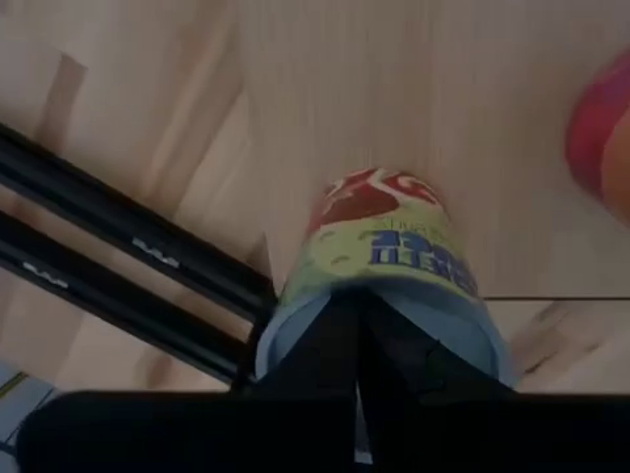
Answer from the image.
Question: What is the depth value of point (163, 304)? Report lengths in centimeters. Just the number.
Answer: 26.7

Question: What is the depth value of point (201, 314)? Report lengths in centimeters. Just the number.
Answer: 27.1

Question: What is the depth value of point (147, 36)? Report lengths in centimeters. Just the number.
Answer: 20.1

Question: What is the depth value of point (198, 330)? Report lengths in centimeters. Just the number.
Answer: 26.8

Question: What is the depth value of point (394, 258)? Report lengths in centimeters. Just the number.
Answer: 10.8

